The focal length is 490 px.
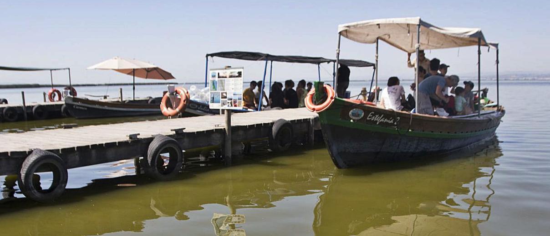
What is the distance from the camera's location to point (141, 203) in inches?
279

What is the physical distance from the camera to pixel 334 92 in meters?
8.78

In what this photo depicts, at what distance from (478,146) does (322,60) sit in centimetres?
608

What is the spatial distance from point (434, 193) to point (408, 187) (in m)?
0.50

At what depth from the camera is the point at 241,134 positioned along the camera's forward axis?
1062 cm

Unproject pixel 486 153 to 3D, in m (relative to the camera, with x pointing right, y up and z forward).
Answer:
(5.04, -0.83, 11.63)

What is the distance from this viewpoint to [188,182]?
27.9 feet

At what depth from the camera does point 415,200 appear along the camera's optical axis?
728 centimetres

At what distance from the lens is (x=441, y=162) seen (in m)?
10.2

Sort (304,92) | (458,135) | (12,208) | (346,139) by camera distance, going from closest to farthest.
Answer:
(12,208) → (346,139) → (458,135) → (304,92)

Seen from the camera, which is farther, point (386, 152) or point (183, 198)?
point (386, 152)

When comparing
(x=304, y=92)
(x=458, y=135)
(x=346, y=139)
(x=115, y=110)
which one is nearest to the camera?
(x=346, y=139)

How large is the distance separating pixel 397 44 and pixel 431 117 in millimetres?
3199

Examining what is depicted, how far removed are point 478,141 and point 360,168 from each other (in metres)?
4.55

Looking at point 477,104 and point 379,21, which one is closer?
point 379,21

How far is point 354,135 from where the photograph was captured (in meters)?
9.00

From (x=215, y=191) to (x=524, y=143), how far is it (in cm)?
934

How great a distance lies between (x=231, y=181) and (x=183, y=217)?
2.24 m

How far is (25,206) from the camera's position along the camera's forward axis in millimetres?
6933

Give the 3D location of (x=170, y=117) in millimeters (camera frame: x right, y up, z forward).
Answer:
(-3165, 28, 14918)

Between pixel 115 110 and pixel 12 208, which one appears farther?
pixel 115 110

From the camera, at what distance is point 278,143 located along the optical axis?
11.4m

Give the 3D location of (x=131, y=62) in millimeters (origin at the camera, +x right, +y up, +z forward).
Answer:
(-6352, 2443, 21771)
